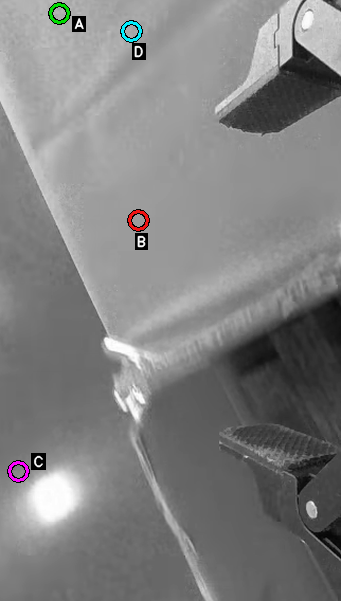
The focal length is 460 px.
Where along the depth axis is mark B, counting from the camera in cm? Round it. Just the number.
47
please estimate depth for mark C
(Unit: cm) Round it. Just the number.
52
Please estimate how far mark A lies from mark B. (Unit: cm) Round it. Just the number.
24
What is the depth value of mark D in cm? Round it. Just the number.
47
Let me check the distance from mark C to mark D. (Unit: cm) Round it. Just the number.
48
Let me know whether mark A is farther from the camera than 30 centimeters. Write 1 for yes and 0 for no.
1
